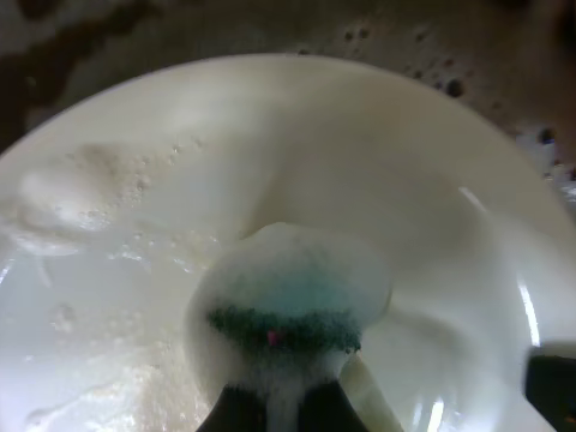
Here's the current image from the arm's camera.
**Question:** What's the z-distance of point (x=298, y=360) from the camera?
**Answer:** 7.6 centimetres

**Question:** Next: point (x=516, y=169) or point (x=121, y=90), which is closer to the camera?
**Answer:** point (x=121, y=90)

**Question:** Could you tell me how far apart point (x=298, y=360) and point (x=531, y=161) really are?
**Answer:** 9.9 centimetres

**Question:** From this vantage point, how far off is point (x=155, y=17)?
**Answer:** 10.3 centimetres

